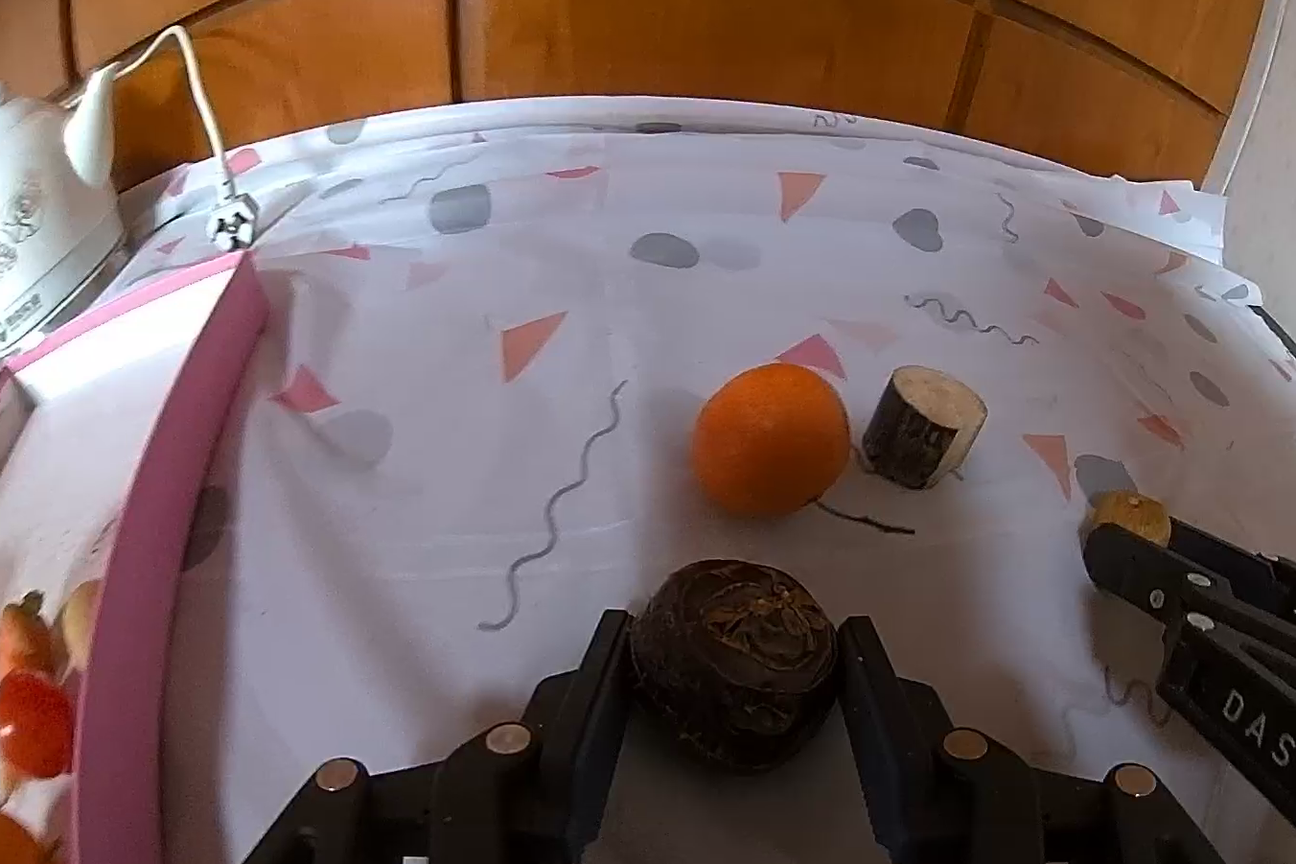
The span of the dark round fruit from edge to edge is 0.040 m.
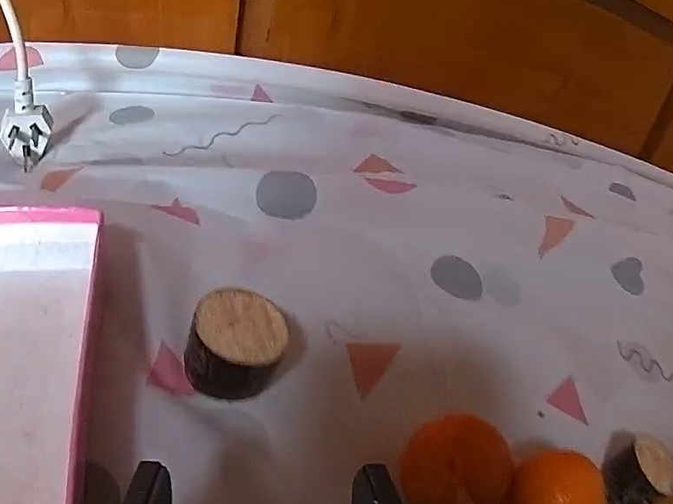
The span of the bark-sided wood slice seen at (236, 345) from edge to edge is 0.034 m.
